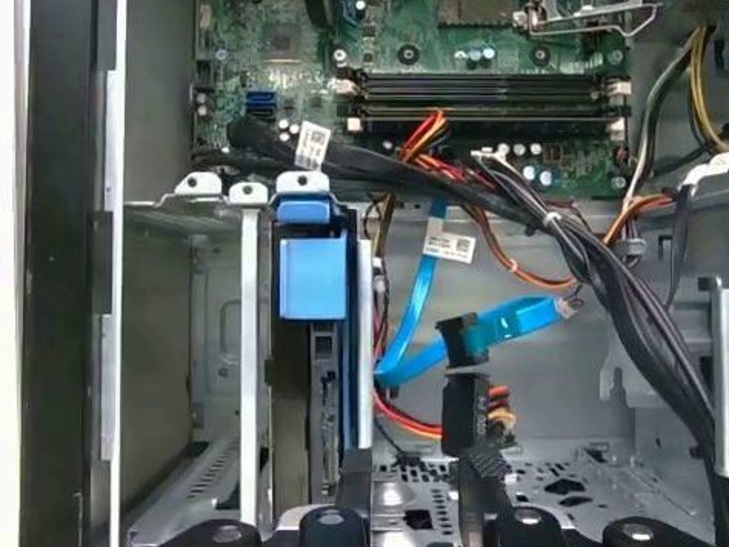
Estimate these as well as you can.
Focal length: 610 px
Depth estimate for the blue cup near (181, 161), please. I don't see a blue cup.
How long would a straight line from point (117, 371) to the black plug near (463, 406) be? Around 10.6 cm
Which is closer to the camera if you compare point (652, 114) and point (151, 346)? Point (151, 346)
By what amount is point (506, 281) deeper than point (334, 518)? Around 23.9 cm
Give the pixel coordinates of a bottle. The camera can't see the bottle from here.
